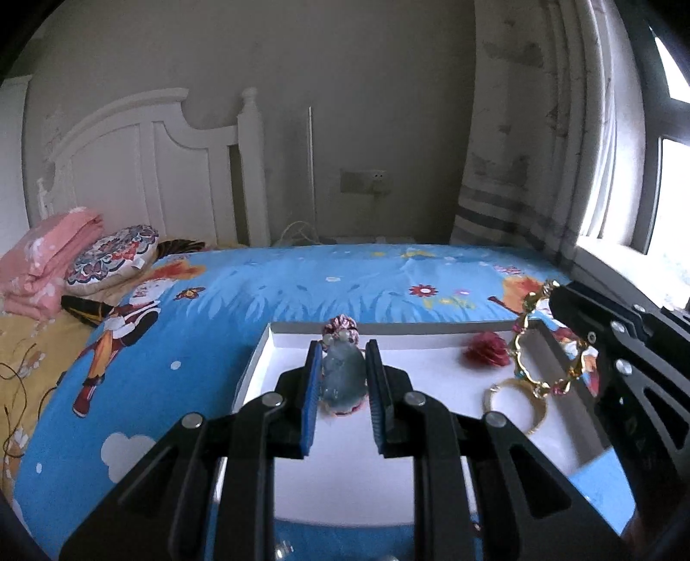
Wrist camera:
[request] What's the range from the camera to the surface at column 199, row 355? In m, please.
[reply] 0.244 meters
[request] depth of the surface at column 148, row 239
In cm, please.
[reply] 64.7 centimeters
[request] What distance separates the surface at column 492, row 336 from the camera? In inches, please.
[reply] 8.9 inches
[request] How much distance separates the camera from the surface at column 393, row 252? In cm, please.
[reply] 46.2 centimeters
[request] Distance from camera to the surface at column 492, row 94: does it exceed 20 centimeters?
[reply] yes
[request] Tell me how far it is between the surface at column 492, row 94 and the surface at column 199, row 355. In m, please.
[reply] 0.850 meters
